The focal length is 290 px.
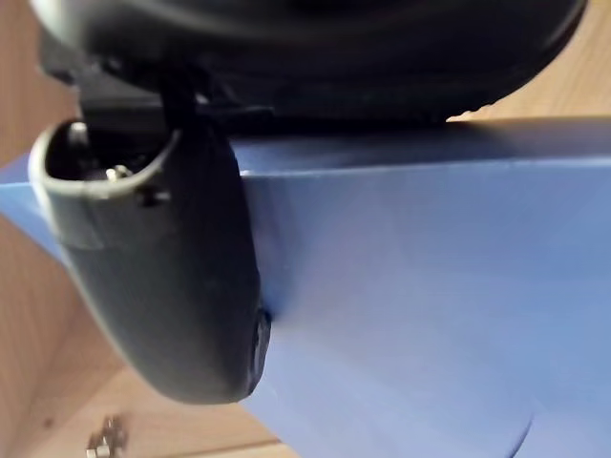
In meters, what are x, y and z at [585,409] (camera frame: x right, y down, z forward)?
(0.079, 0.051, 0.080)

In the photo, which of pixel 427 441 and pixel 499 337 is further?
pixel 427 441

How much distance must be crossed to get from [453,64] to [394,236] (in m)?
0.033

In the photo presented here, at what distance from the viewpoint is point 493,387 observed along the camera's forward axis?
0.273 feet

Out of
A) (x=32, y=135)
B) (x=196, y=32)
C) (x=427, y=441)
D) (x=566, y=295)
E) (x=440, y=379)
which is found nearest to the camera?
(x=196, y=32)

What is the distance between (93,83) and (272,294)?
0.060 m

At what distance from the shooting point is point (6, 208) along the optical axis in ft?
0.260

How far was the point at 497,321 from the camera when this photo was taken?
0.228ft

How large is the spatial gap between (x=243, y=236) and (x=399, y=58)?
0.146 ft

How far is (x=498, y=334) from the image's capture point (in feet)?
0.235

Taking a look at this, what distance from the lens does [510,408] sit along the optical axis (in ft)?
0.286

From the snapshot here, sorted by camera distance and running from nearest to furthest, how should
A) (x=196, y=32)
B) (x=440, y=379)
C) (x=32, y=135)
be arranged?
(x=196, y=32), (x=440, y=379), (x=32, y=135)

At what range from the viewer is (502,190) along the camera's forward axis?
0.183ft

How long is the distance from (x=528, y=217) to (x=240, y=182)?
0.061m

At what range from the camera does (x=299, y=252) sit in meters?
0.070

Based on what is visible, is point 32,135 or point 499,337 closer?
point 499,337

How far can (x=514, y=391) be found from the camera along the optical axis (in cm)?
8.2

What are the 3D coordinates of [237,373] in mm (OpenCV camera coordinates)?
(-18, 35, 70)

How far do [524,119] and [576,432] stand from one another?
0.319 feet

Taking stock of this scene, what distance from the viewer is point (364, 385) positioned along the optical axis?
0.315 ft

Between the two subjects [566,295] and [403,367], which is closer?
[566,295]

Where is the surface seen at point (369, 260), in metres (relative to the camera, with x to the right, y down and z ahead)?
(0.014, 0.007, 0.067)
